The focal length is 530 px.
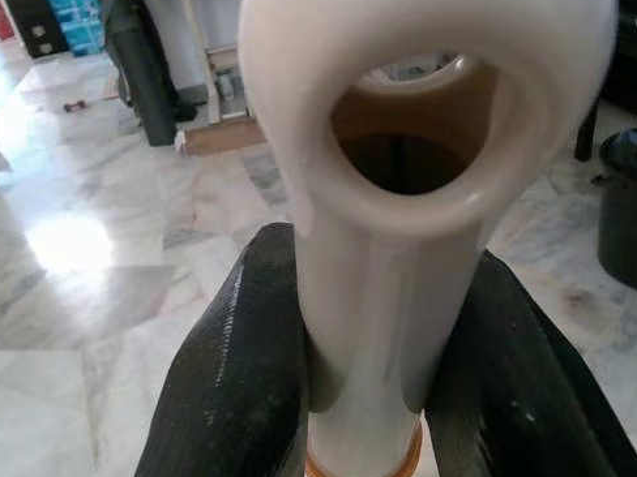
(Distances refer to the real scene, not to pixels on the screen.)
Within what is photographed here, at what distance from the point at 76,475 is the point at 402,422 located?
3.440ft

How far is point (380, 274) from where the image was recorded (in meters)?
0.058

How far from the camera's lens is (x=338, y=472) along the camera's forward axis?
0.321ft

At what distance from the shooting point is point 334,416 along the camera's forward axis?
0.267ft

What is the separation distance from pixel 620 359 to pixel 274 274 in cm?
107.3

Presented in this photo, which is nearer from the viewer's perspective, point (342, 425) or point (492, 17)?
point (492, 17)

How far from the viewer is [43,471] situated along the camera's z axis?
0.970 meters

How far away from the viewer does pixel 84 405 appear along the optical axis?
42.11 inches

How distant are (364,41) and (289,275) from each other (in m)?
0.036

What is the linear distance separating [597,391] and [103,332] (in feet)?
4.210

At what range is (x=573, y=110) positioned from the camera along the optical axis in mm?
56

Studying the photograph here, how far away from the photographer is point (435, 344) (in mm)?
69

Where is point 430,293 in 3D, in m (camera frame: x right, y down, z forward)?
(0.013, 0.006, 0.060)

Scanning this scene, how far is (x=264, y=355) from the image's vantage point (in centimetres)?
6.7

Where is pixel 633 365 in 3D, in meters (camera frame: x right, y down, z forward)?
(0.562, 0.226, 0.959)

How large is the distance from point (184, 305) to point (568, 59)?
1263 mm

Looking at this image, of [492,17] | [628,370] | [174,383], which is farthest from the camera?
[628,370]

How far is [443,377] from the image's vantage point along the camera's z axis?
7.8cm

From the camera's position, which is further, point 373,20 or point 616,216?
point 616,216

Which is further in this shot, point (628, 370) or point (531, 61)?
point (628, 370)

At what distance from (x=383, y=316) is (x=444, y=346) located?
15 mm

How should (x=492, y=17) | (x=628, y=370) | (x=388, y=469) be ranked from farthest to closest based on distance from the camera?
(x=628, y=370), (x=388, y=469), (x=492, y=17)

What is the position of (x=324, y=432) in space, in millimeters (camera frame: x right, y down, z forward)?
(1, 31, 87)
